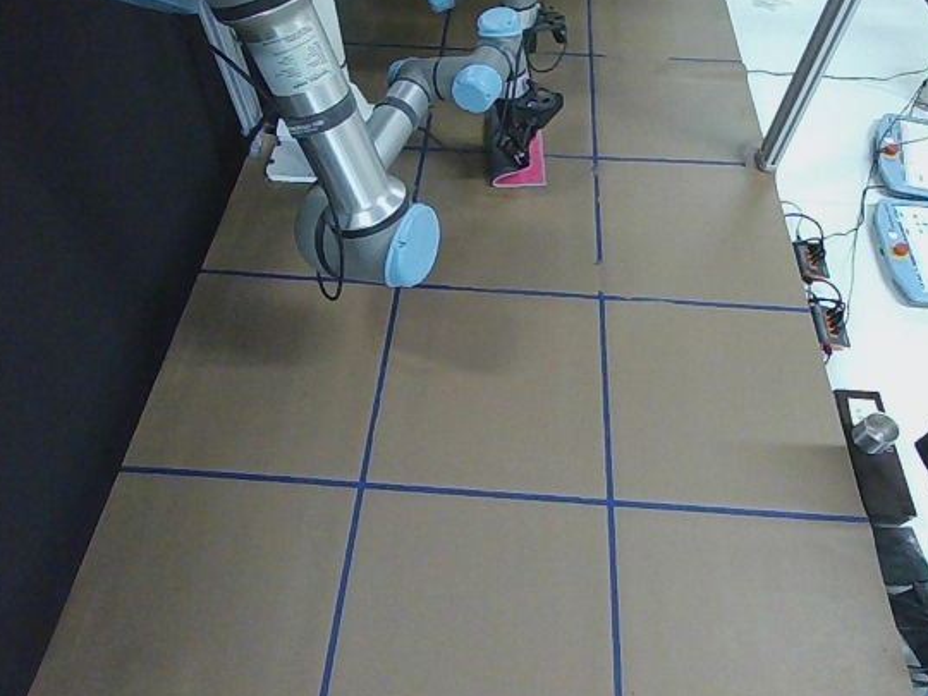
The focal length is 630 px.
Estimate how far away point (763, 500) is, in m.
1.008
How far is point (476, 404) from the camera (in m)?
1.106
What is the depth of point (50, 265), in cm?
95.2
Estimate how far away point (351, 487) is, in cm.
102.0
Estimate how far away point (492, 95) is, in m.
1.075
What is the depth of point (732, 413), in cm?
109.8
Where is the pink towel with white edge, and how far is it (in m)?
(535, 174), 1.411 m
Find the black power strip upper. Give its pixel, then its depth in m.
(810, 253), 1.377 m
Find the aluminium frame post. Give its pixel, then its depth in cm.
(812, 78), 123.4 cm
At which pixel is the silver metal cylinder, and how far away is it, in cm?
(873, 433), 108.2 cm
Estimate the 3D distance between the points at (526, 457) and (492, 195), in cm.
60.6
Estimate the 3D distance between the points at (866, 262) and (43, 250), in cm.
158.7
